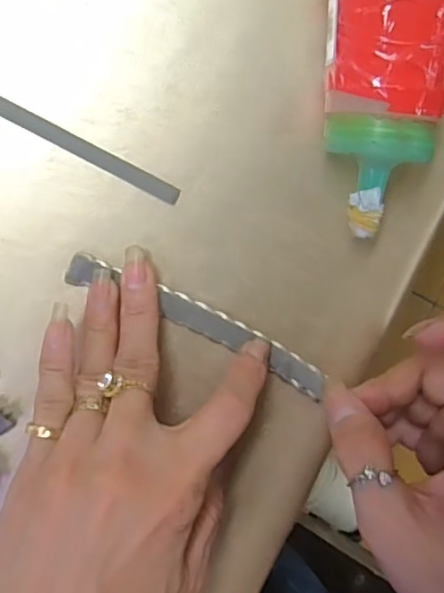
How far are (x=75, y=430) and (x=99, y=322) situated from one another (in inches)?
1.73

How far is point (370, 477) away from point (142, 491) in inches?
3.30

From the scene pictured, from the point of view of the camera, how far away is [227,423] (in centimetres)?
22.4

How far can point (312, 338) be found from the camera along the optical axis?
0.264 metres

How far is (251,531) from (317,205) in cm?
14.9

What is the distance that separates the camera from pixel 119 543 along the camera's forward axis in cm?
20.7

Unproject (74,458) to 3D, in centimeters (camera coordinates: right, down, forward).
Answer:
(-5.3, 5.7, 21.9)

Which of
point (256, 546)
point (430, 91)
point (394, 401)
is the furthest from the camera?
point (256, 546)

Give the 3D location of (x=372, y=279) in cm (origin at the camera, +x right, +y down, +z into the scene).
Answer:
(7.0, -0.8, 26.5)

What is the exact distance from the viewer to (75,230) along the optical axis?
9.96 inches

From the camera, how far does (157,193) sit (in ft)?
0.828

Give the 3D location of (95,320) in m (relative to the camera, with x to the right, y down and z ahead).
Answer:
(-0.053, 0.009, 0.247)

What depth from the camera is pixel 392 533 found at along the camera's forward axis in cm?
22.0

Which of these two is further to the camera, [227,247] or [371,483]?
[227,247]

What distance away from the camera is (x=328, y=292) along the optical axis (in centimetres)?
26.3

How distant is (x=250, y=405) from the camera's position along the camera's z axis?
9.05 inches

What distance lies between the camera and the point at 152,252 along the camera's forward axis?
256mm

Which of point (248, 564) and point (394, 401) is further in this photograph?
point (248, 564)

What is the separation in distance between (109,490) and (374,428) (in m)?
0.103

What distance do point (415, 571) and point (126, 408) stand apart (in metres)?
0.121

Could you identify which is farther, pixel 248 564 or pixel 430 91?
pixel 248 564

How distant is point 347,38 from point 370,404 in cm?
15.0

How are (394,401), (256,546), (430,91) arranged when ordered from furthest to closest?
1. (256,546)
2. (394,401)
3. (430,91)
